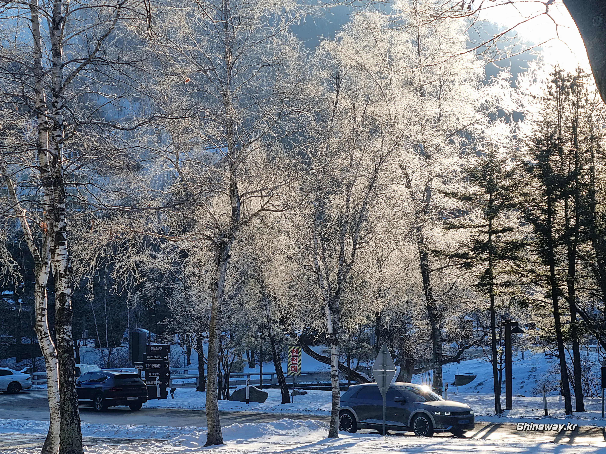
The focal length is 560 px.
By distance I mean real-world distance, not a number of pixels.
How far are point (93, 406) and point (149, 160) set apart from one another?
17.8 meters

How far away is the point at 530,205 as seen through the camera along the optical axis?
23.8 meters

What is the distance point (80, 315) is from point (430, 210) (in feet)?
126

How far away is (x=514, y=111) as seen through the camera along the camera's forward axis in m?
30.8

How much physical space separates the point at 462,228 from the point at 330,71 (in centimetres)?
1007

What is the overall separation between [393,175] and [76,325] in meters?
40.7

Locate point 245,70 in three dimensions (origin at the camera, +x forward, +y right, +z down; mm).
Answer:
(14305, -1452, -3989)

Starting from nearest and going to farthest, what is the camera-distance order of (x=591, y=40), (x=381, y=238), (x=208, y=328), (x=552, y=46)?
1. (x=591, y=40)
2. (x=552, y=46)
3. (x=381, y=238)
4. (x=208, y=328)

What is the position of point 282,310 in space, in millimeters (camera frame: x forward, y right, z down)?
(25609, -921, 3812)

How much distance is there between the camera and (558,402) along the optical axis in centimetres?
3022

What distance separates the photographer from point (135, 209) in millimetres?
9938

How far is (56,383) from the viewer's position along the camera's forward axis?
960 cm

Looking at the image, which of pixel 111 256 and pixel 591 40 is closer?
pixel 591 40

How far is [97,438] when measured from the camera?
16359 mm

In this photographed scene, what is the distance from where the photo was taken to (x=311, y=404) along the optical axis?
28438 millimetres

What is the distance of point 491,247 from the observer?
75.8ft

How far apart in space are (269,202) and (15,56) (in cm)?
779

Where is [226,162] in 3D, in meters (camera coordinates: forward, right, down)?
(13.56, -1.85, -1.56)

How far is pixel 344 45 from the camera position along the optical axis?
18766 mm

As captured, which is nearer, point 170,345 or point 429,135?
point 429,135

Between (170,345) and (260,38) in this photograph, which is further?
(170,345)

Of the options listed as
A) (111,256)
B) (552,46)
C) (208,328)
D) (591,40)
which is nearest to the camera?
(591,40)

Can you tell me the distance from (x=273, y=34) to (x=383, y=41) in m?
9.78
